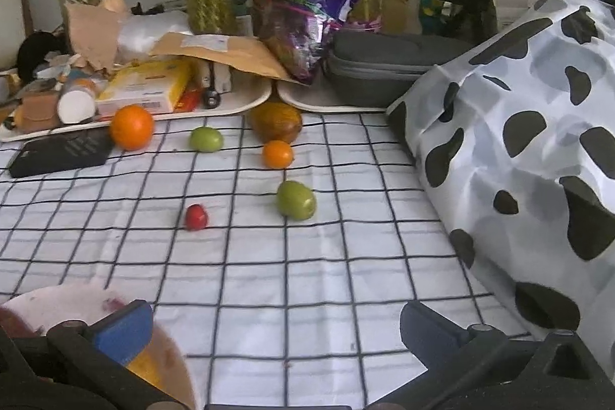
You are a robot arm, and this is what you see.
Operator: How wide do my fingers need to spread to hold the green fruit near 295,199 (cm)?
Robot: 3.6 centimetres
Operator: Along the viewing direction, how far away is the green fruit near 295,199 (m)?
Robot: 0.306 metres
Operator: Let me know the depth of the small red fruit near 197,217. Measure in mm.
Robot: 305 millimetres
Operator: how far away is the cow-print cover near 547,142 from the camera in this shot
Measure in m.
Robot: 0.273 metres
